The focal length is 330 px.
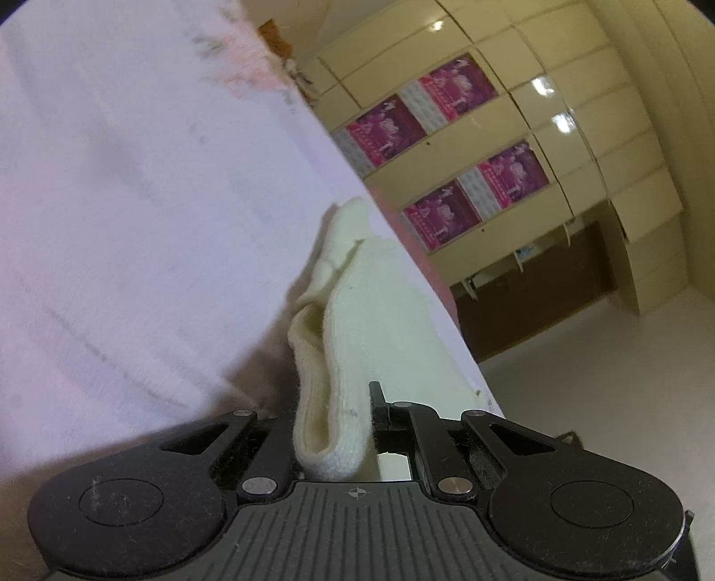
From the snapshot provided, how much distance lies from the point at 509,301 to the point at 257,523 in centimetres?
327.4

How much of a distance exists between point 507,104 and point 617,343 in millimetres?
2324

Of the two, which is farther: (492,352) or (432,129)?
(492,352)

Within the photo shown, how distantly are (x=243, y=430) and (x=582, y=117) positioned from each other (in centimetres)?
262.4

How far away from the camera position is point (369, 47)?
5.565 ft

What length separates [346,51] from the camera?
68.05 inches

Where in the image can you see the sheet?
(133, 201)

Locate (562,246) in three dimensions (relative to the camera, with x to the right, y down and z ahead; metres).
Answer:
(1.891, -0.577, 2.574)

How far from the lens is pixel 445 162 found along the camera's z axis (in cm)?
205.2

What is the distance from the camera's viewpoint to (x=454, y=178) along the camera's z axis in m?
2.10

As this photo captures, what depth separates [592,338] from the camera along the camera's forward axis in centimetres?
267.6

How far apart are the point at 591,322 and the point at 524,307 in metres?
0.80

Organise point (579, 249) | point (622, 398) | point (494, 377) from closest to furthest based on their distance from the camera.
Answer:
point (622, 398) → point (579, 249) → point (494, 377)

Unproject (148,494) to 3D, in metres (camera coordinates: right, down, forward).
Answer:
(-0.042, 0.038, 0.051)

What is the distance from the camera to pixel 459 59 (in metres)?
1.65

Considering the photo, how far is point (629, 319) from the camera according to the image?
2.46m

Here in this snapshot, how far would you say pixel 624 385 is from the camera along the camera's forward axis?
2102 millimetres

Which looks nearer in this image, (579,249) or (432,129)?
(432,129)
